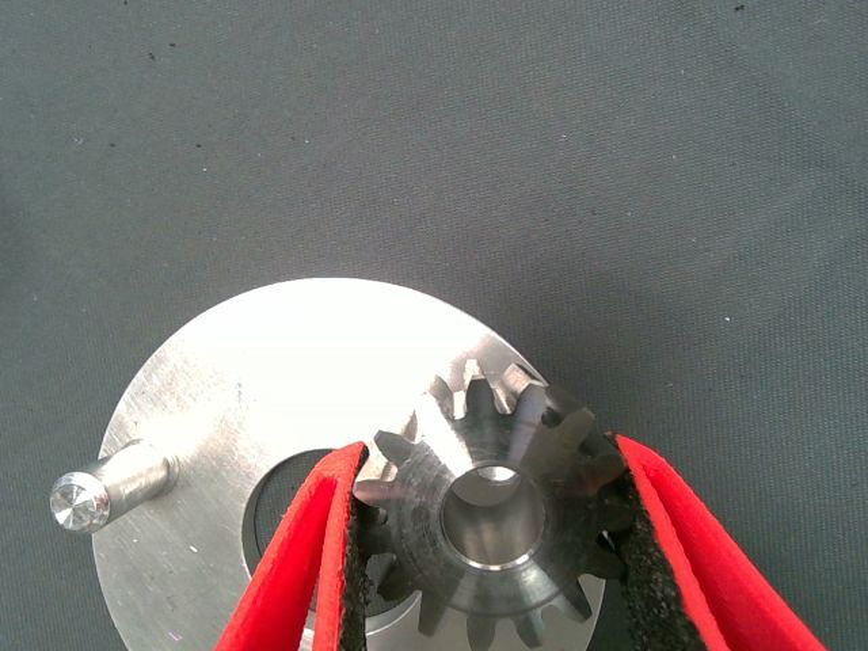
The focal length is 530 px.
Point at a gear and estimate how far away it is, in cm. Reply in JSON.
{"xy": [490, 488], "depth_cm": 8.1}
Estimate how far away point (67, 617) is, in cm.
14.7
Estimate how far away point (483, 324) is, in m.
0.126
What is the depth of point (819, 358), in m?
0.126
